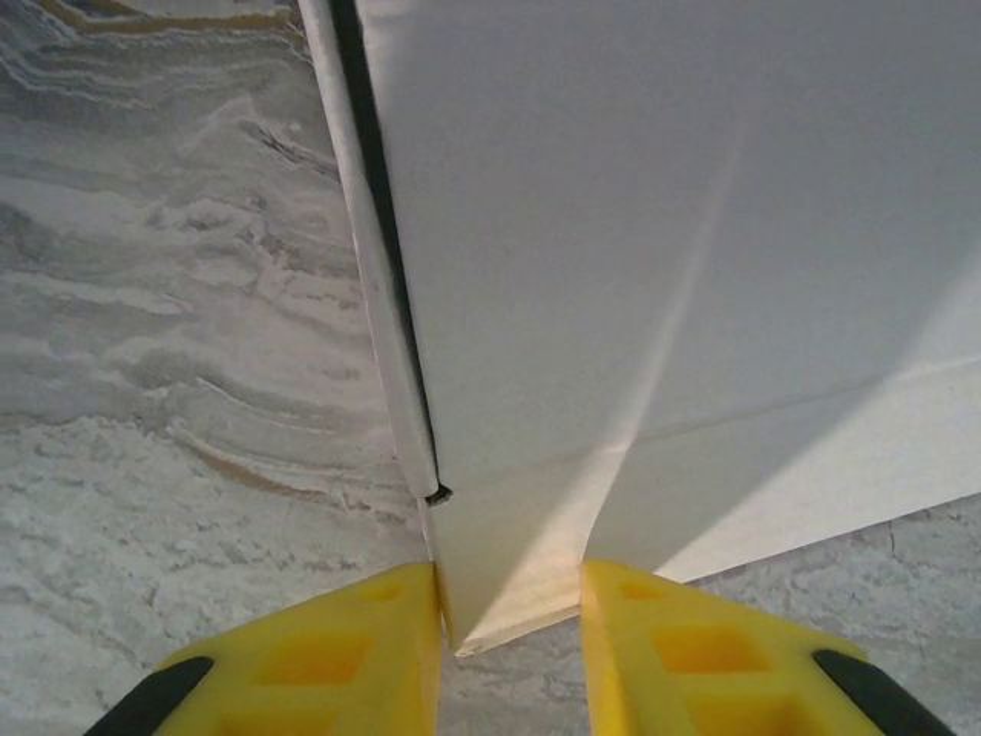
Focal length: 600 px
fingertips to the box seen at <659, 276>: 5.4 centimetres
